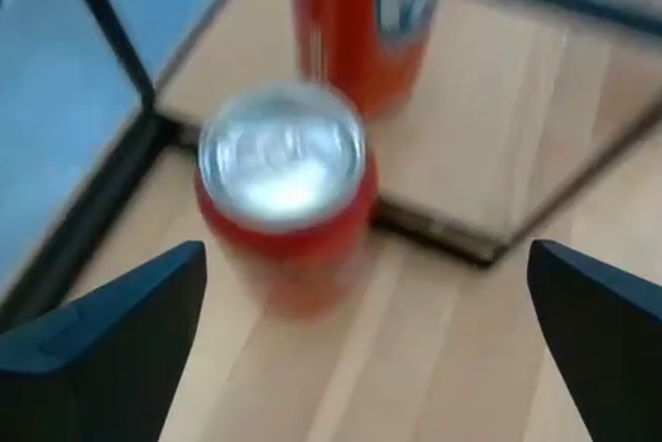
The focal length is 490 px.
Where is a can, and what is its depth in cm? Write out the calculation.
Position in the image: (287, 164)
Edge pixels: (208, 226), (376, 172)
Size in the image = √((376 − 208)² + (226 − 172)²) = 176 px
Actual size ≈ 5.8 cm
Depth = focal length × actual size / size in the image = 490 × 5.8 / 176 = 16.1 cm
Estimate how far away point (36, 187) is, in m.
1.21
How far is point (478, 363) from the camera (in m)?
0.24
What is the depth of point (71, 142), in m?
1.27
